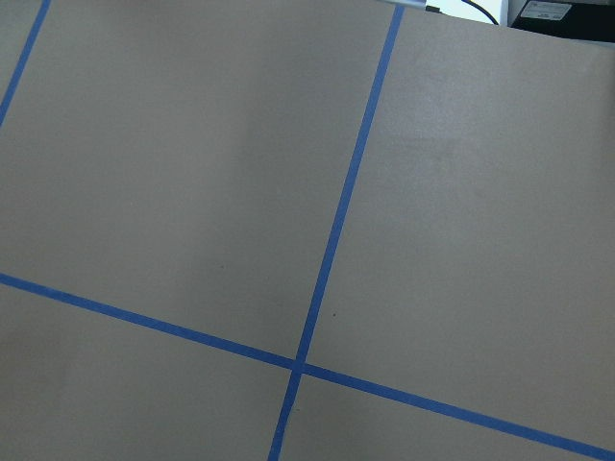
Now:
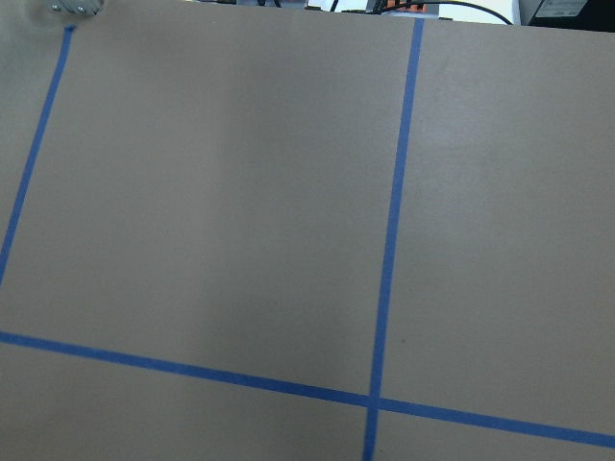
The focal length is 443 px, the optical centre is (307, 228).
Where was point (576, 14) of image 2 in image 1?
[559, 19]
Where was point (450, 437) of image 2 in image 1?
[363, 407]
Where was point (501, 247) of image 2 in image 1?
[440, 239]
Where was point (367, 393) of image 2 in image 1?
[293, 357]
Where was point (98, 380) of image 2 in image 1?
[49, 316]
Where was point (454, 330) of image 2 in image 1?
[383, 311]
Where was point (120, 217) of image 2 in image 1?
[86, 166]
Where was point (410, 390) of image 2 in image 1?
[334, 361]
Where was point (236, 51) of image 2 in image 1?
[218, 16]
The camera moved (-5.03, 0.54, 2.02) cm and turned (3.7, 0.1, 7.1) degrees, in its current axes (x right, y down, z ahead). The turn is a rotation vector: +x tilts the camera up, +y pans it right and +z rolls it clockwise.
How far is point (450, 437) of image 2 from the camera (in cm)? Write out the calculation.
Same point in image 1: (363, 407)
Lens distortion: small
With the camera's turn undone = (363, 407) rotated by (-3.7, -0.1, -7.1) degrees = (388, 432)
Shift in x = 388 - 450 = -62 px
Pixels from centre = 388 - 307 = 81 px
Depth = (focal length * move right - pixels from centre * move ahead) / shift = (443 * (-5.03) - 81 * 2.02) / (-62) = (-2228.29 - 163.62) / (-62) = -2391.91 / (-62) = 38.6 cm
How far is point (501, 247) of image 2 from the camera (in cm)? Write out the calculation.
Same point in image 1: (440, 239)
Lens distortion: small
With the camera's turn undone = (440, 239) rotated by (-3.7, -0.1, -7.1) degrees = (442, 251)
Shift in x = 442 - 501 = -59 px
Pixels from centre = 442 - 307 = 135 px
Depth = (focal length * move right - pixels from centre * move ahead) / shift = (443 * (-5.03) - 135 * 2.02) / (-59) = (-2228.29 - 272.7) / (-59) = -2500.99 / (-59) = 42.4 cm
